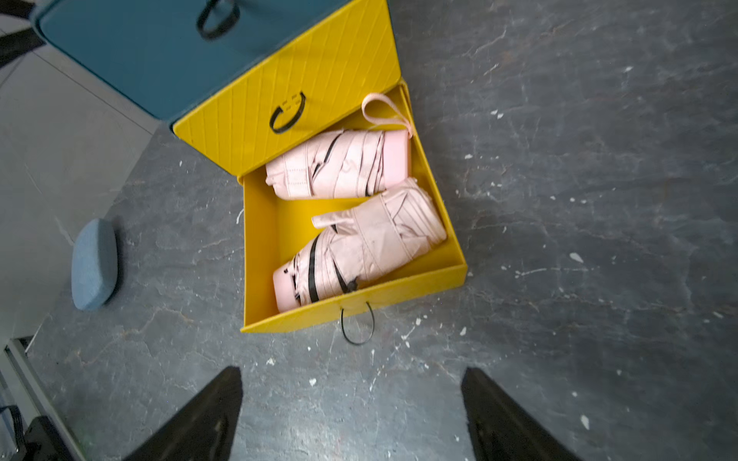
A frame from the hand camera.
range point x=549, y=422 to point x=549, y=23 (cm):
36.0
point x=251, y=313 vs point x=549, y=23 closest:
point x=251, y=313
point x=484, y=244 distance to camera (cm):
22.9
point x=318, y=430 observed depth (cm):
22.7
point x=549, y=422 z distance from camera (cm):
17.6
depth of point x=319, y=248 (cm):
23.7
line length point x=318, y=430 to point x=251, y=313 (cm):
11.3
point x=472, y=301 range from camera (cm):
21.7
